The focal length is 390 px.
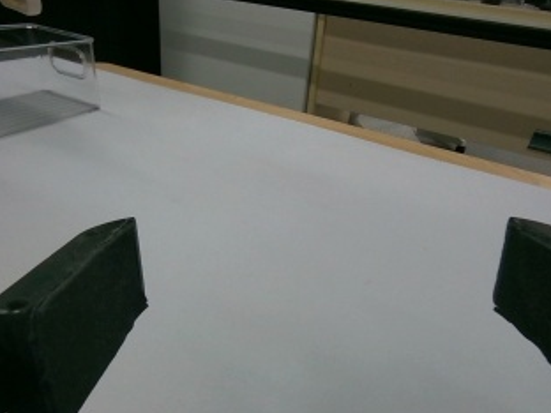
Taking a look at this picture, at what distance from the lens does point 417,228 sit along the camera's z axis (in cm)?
27.9

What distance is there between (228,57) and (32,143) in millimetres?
1400

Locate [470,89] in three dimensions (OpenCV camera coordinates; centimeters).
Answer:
(65.6, -39.5, 126.8)

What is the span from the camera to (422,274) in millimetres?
236

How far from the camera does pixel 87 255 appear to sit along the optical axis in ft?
0.244

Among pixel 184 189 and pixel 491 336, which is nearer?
pixel 491 336

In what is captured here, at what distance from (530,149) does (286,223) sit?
4.344ft

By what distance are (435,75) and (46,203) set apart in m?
1.326

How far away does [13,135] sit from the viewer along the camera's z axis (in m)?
0.358

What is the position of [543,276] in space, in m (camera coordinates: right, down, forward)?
(0.058, 0.015, 0.081)

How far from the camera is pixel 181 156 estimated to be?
13.82 inches

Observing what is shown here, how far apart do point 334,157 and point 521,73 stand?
1131 millimetres

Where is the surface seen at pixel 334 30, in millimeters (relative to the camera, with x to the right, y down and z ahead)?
(216, -641, 1393)

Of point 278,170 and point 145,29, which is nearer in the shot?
point 278,170

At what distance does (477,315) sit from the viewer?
0.209m

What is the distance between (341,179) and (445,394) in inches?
7.97

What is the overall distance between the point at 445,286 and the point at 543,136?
1297mm

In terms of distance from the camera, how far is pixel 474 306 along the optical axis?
8.45 inches

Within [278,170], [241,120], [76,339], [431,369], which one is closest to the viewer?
[76,339]

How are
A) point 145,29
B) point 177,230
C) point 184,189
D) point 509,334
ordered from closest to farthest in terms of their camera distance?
point 509,334, point 177,230, point 184,189, point 145,29

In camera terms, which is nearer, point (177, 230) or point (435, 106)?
point (177, 230)

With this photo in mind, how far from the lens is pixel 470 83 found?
126.0 cm

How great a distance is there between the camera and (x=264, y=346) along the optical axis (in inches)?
7.20
